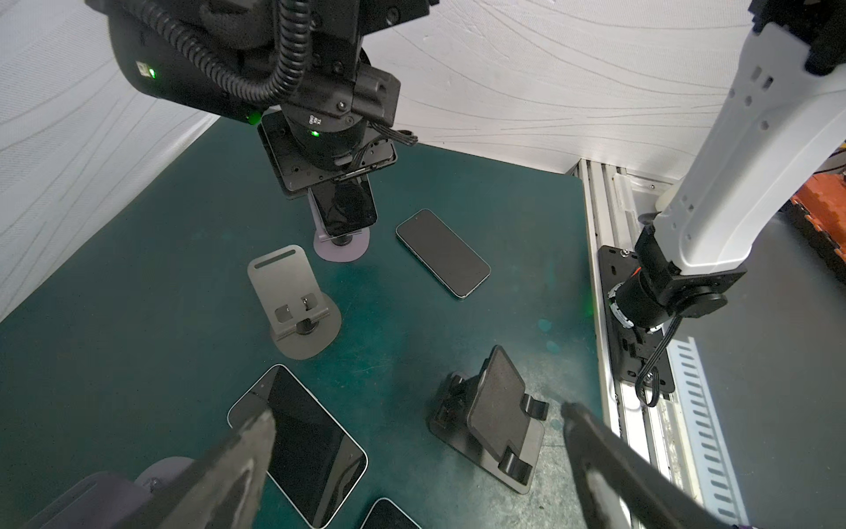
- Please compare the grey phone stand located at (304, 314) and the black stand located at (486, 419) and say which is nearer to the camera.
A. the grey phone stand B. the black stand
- B
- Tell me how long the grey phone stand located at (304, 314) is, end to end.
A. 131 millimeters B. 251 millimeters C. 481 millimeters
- A
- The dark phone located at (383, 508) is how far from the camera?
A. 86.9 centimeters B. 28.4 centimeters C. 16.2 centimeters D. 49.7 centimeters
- B
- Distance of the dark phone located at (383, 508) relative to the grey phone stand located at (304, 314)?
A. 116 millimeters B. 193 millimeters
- B
